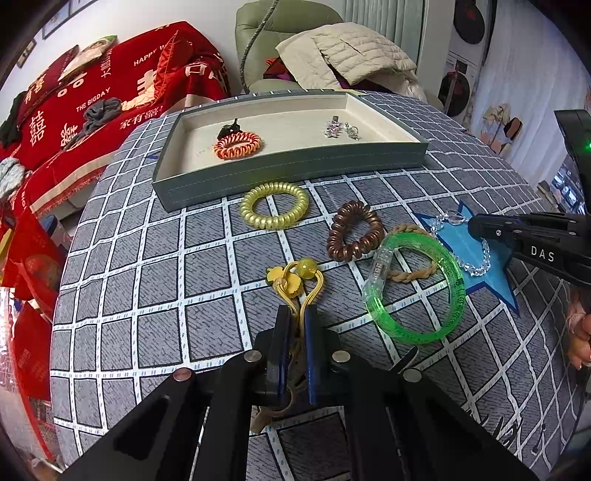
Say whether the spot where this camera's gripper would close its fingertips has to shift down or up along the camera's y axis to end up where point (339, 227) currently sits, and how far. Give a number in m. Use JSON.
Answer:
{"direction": "up", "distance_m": 0.053}

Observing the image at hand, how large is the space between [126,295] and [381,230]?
0.20m

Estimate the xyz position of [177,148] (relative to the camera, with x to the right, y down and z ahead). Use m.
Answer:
(-0.157, -0.135, 0.243)

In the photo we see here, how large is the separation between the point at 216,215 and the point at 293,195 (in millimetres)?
69

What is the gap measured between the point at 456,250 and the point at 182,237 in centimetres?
23.3

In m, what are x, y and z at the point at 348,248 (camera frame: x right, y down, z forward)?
(0.031, -0.003, 0.141)

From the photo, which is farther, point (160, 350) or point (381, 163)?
point (381, 163)

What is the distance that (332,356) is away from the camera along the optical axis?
0.248ft

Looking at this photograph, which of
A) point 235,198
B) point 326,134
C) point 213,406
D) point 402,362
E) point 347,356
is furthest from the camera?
point 326,134

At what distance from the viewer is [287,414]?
98 mm

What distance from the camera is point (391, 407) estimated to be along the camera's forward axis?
60 mm

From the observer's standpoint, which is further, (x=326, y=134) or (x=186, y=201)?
(x=326, y=134)

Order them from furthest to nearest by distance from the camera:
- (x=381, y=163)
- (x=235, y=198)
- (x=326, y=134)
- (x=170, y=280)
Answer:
(x=326, y=134) > (x=381, y=163) > (x=235, y=198) > (x=170, y=280)

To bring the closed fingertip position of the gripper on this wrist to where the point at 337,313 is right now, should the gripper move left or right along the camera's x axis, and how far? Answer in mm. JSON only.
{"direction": "right", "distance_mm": 24}

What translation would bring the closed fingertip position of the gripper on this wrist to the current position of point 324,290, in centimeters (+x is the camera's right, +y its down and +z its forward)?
(1.7, -1.1, 1.4)

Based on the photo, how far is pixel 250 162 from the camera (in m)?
0.18

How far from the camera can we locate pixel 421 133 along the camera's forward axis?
1.038 feet

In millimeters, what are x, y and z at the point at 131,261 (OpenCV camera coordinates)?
(-139, 7, 153)

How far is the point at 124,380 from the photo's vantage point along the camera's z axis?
98mm

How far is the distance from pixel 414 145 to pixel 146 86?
1.55 meters

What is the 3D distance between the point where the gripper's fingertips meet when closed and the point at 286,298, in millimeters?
11

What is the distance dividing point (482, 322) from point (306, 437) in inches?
5.72

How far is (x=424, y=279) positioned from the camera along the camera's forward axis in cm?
14.8

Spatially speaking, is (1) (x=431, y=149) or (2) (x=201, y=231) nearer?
(2) (x=201, y=231)

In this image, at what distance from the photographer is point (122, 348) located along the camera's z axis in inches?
4.38

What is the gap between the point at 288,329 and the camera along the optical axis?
9.5 cm
